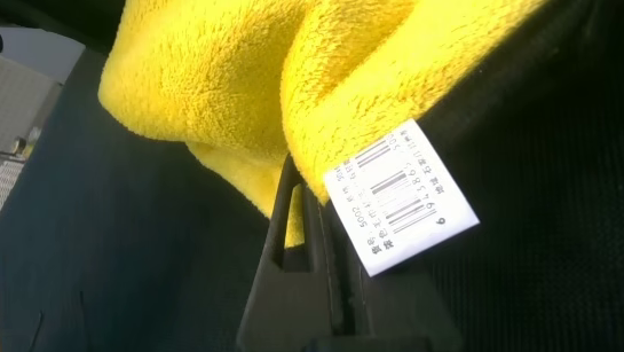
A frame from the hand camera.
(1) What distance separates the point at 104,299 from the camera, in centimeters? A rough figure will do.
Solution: 23 centimeters
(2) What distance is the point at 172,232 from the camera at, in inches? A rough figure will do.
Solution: 8 inches
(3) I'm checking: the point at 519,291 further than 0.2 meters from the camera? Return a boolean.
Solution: False
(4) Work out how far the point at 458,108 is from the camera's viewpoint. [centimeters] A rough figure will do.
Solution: 9 centimeters
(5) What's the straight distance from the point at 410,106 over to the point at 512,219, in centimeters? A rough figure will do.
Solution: 5 centimeters
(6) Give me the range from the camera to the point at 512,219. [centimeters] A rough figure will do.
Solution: 11 centimeters
